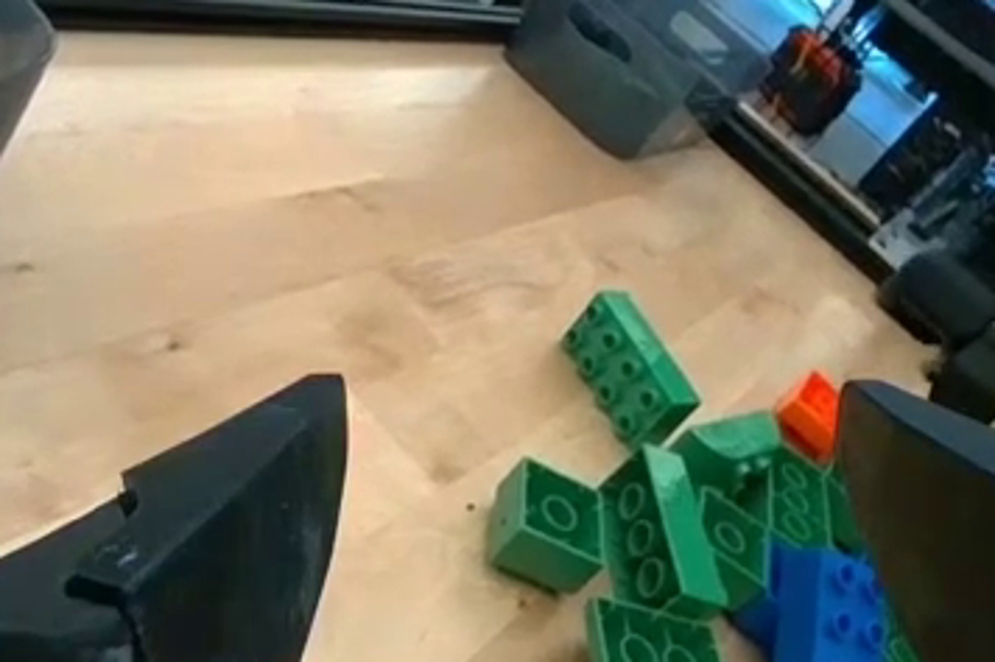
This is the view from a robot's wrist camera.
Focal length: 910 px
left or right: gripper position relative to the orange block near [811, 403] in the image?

left

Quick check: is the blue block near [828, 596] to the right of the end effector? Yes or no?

yes

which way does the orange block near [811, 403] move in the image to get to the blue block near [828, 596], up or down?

down

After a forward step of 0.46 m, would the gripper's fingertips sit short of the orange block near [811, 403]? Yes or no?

no

